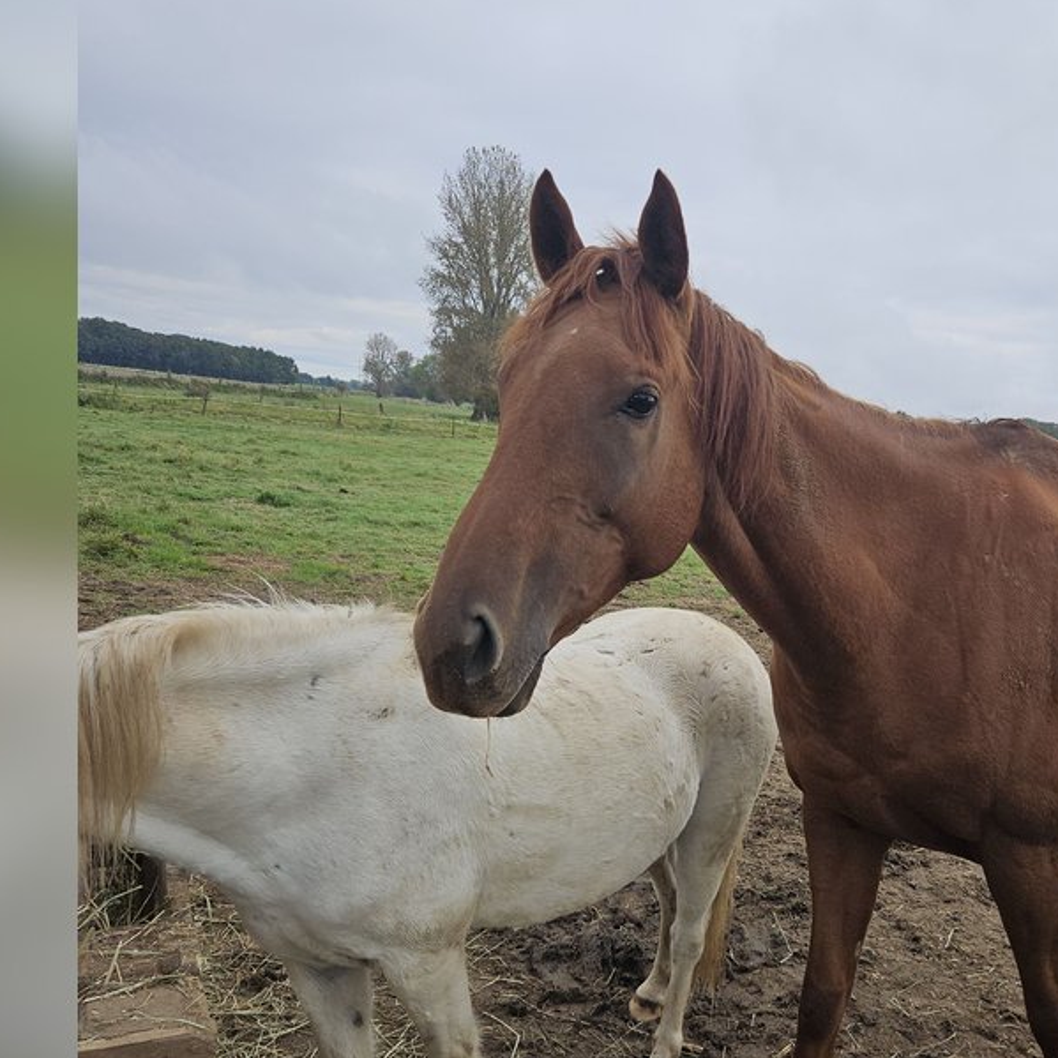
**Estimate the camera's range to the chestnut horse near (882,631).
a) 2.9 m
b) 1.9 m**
b

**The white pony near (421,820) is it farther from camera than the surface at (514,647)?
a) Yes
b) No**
a

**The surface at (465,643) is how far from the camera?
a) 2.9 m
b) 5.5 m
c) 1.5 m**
c

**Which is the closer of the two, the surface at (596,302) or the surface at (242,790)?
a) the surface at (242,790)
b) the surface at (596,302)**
b

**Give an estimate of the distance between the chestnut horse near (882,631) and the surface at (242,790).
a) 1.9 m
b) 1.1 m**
b

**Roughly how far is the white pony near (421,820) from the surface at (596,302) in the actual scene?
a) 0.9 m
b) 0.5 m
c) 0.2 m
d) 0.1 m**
a

